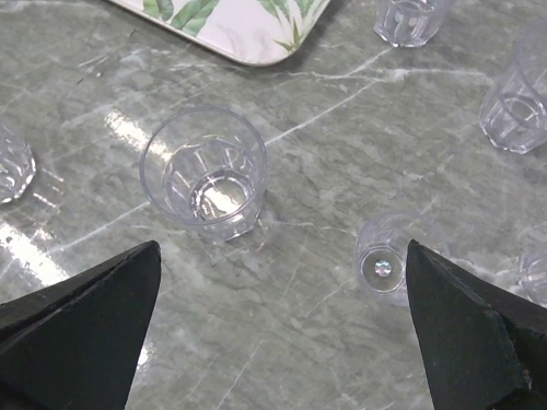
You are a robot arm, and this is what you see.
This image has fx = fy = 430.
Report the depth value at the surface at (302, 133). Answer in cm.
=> 38.5
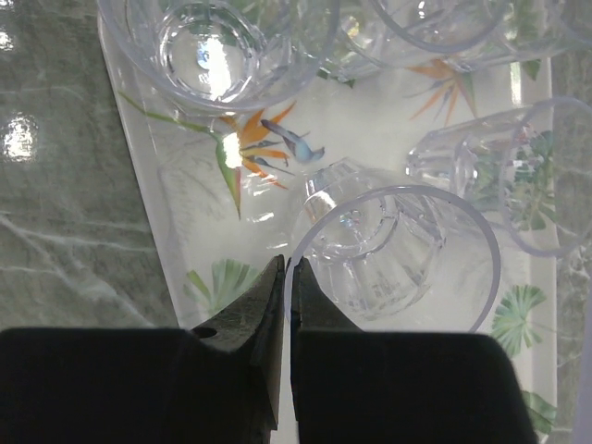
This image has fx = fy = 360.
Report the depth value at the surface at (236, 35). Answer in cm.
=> 20.9
